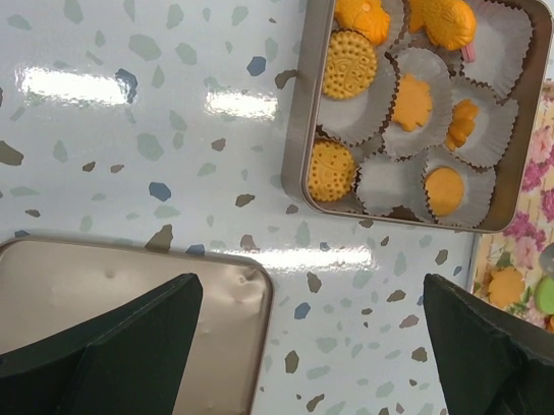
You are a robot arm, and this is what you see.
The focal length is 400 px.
> Fill the blank with right or left so the sentence is correct for the camera view: 'The gripper is not to the ___ of the green cookie.'
right
> Would you agree or disagree with calling it a mistake to say the green cookie is right of the gripper from the camera's view?
disagree
